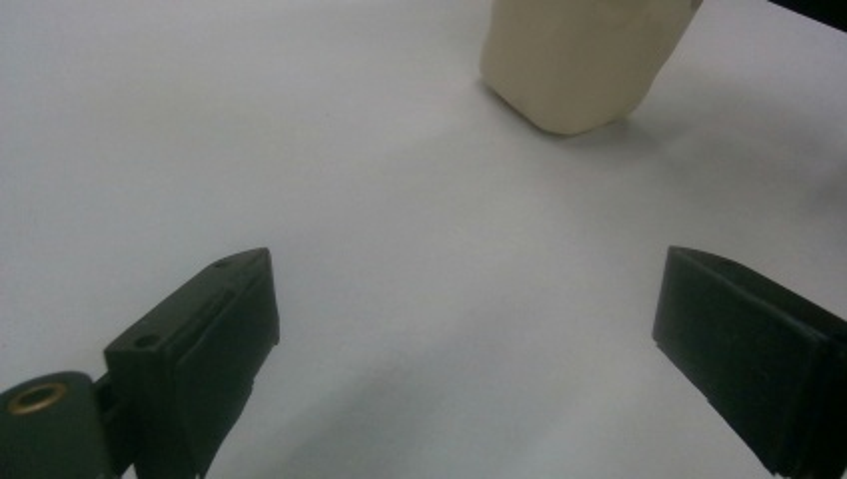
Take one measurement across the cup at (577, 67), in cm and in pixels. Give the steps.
Physical size: about 9.6 cm
Edges: (480, 67), (660, 67)
Apparent size = 660 - 480 = 180 px
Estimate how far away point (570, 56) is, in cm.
20.3
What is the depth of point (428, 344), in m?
0.148
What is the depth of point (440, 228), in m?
0.184
